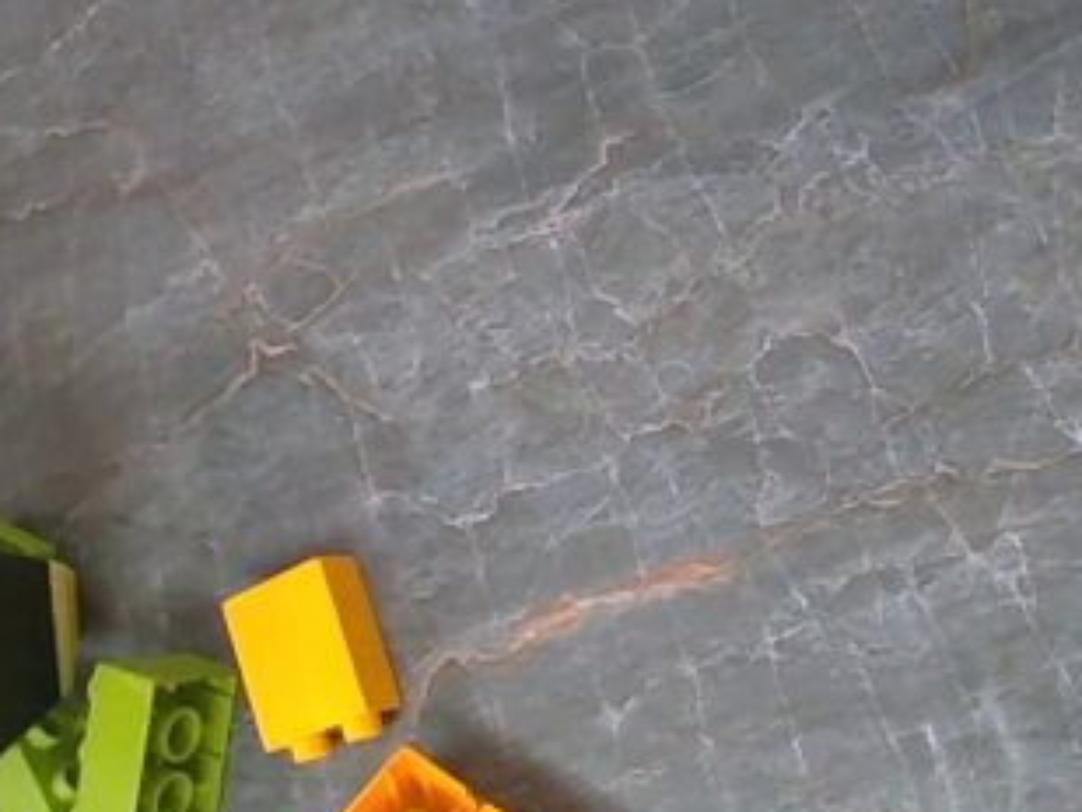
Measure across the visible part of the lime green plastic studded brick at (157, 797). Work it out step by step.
Actual size ≈ 3.6 cm
Edge pixels: (82, 788), (218, 806)
Apparent size = √((218 − 82)² + (806 − 788)²) = 137 px
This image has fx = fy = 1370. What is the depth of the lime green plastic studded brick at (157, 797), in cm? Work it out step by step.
Distance from the camera = focal length × actual size / apparent size = 1370 × 3.6 / 137 = 36.0 cm
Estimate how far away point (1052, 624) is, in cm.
25.6
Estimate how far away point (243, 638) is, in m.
0.329
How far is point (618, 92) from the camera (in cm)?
30.6
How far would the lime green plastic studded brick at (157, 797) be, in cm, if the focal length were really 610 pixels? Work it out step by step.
Distance from the camera = focal length × actual size / apparent size = 610 × 3.6 / 137 = 16.0 cm
